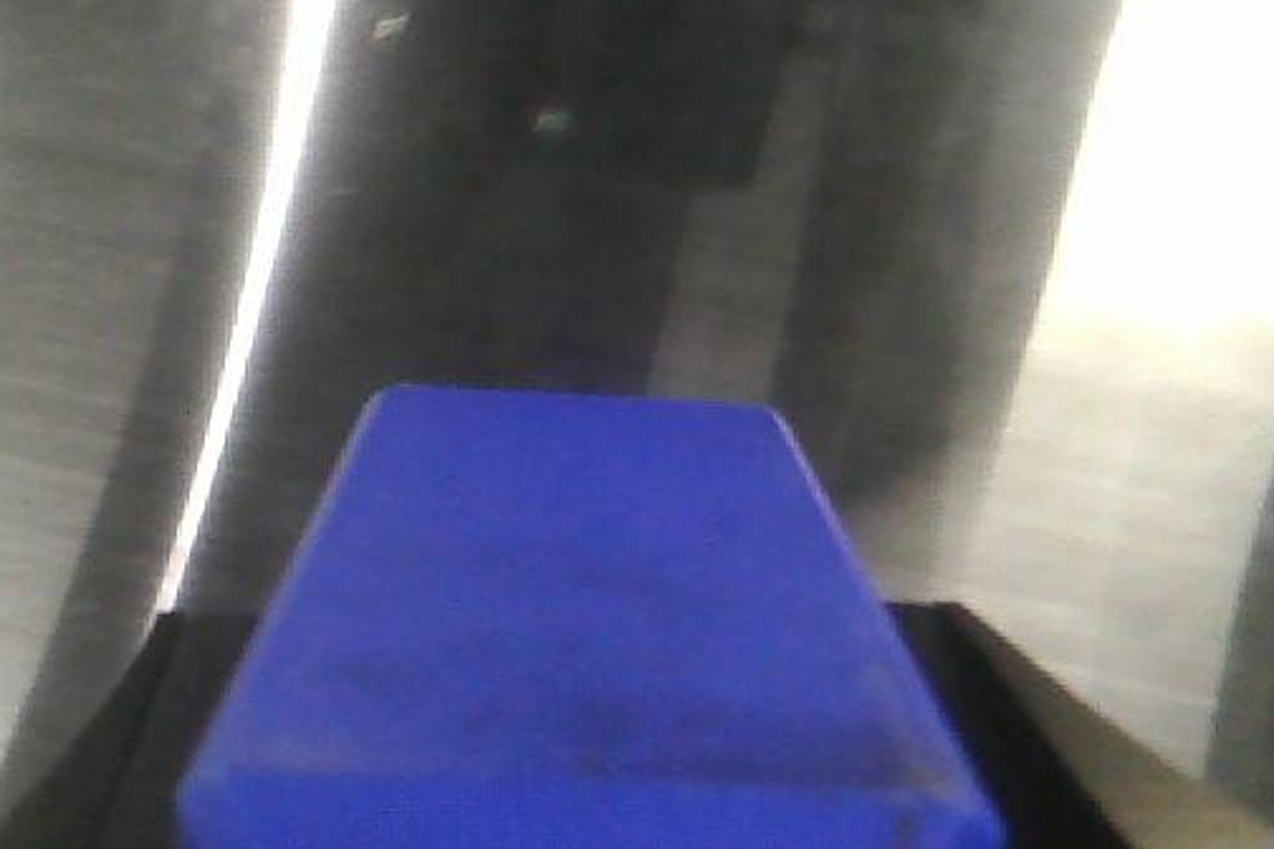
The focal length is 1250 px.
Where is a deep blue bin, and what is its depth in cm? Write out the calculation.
Pixel: (580, 723)
Endpoints: (228, 693), (926, 693)
Span in the image = 926 − 228 = 698 px
Physical span ≈ 4.2 cm
Distance = focal length × physical span ÷ span in the image = 1250 × 4.2 ÷ 698 = 7.5 cm
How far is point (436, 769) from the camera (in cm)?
6.9
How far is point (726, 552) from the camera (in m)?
0.093
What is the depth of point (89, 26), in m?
0.240
